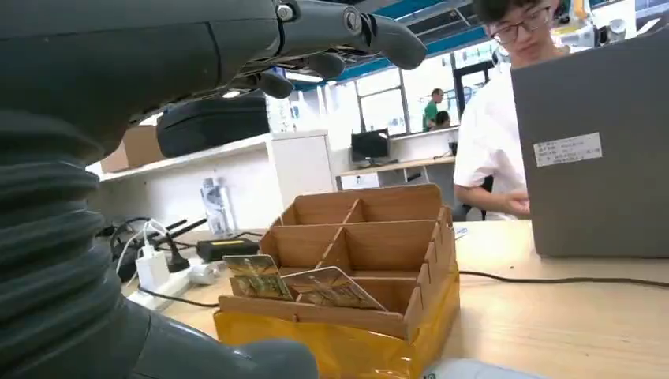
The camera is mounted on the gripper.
Q1. Estimate the distance from the camera to the surface at (315,343). (Unit: centimetres) Tell me briefly.
A1. About 28.7 centimeters from the camera.

Q2. Report the depth value at the surface at (428,261). (Unit: centimetres) Tell me briefly.
A2. It's 28.3 centimeters away.

Q3. How far would I have to move to get from the surface at (315,343) to the surface at (428,261) in a straight line (centimetres)? Tell me briefly.
A3. I'd say 11.8 centimeters.

